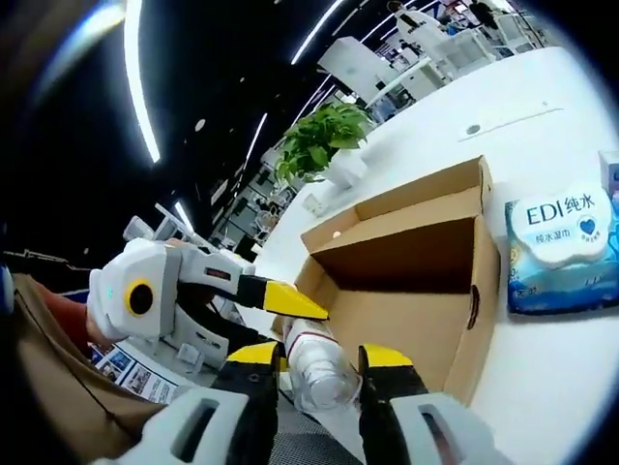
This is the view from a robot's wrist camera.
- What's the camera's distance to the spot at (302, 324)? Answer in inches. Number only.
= 5.0
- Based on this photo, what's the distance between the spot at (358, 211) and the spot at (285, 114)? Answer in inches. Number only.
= 247.6
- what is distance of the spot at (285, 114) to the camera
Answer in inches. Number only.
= 202.8
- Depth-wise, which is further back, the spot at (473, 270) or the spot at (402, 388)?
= spot at (473, 270)
